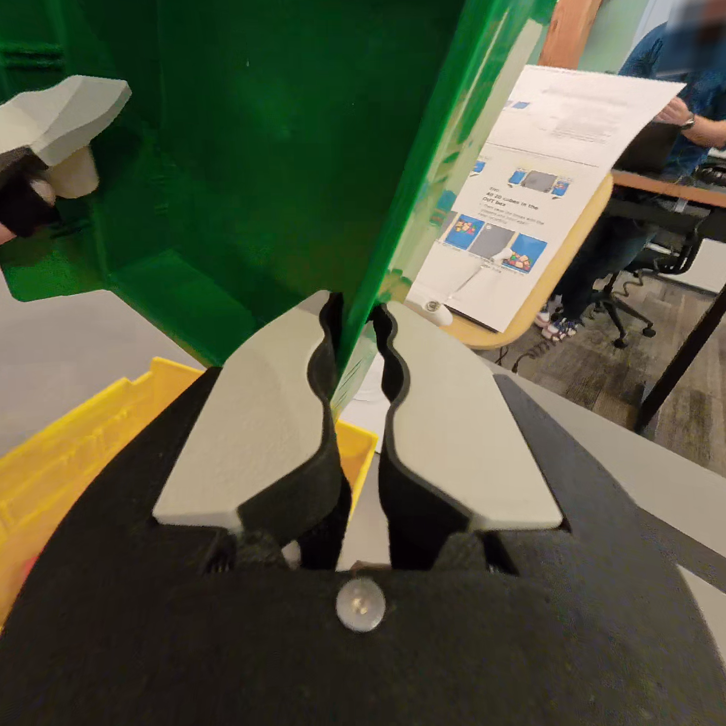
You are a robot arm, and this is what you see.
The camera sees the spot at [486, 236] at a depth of 39.0 cm.
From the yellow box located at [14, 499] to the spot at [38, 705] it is 29.0 cm.
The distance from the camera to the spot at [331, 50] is 14.6 cm.
